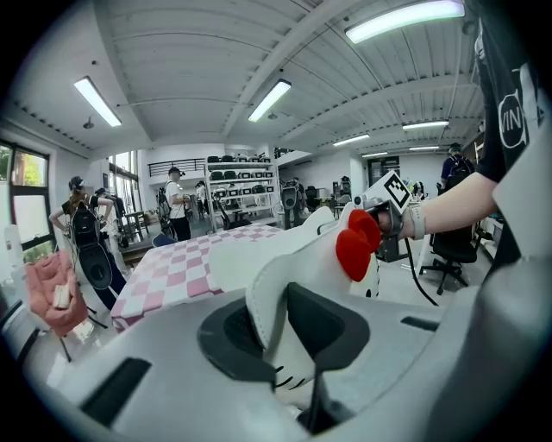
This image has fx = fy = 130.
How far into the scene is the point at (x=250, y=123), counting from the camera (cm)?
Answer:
285.6 cm
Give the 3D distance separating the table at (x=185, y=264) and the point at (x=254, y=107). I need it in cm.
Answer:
303.5 cm
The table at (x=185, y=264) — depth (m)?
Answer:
0.432 m
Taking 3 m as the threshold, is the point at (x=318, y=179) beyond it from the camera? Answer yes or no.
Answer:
Yes
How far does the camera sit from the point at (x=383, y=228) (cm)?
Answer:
19.8 cm
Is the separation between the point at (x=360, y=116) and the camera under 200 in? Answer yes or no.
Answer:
Yes
